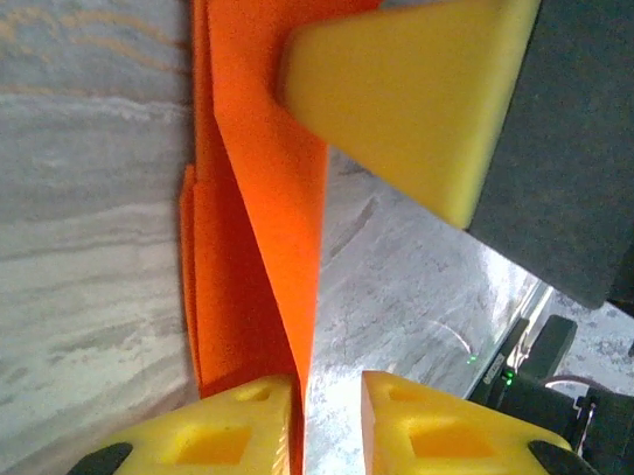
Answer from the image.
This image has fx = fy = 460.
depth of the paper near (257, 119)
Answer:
8 cm, roughly.
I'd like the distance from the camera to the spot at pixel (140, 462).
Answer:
6 cm.
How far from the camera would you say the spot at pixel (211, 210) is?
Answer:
Somewhere near 8 cm.
